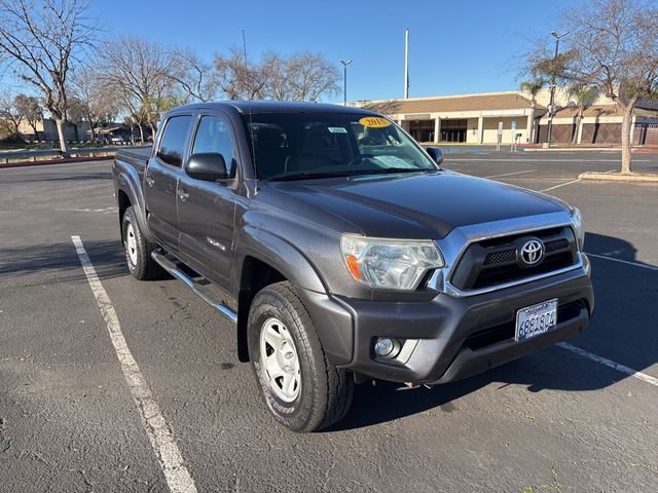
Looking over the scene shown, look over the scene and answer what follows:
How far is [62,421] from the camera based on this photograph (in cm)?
304

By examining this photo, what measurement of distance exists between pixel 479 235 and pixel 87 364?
3.02 metres

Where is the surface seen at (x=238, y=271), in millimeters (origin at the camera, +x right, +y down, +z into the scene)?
(-586, 162, 3236)

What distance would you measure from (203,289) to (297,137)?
142cm

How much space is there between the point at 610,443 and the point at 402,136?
110 inches

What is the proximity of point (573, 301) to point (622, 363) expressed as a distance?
1.25 m

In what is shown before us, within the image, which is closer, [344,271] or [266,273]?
[344,271]

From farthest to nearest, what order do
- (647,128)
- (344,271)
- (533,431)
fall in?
(647,128), (533,431), (344,271)

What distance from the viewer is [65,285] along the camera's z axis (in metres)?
5.70

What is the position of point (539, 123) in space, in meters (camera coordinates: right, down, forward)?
(24.28, -14.19, 58.00)

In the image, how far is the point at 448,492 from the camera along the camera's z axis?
8.05 ft

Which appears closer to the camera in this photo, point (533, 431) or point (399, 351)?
point (399, 351)

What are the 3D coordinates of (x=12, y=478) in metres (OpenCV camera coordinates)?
(-1.60, 1.17, 2.54)

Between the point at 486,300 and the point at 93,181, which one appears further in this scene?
the point at 93,181

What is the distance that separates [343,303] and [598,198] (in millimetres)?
11728

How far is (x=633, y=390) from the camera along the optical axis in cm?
336

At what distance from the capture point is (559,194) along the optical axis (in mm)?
12875

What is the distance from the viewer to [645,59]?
14.1 metres

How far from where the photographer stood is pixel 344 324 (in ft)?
7.88

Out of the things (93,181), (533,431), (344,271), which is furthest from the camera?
(93,181)

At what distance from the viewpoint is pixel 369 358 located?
7.97ft

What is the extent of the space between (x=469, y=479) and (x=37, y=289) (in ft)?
16.5

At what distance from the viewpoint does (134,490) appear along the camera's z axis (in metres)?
2.46
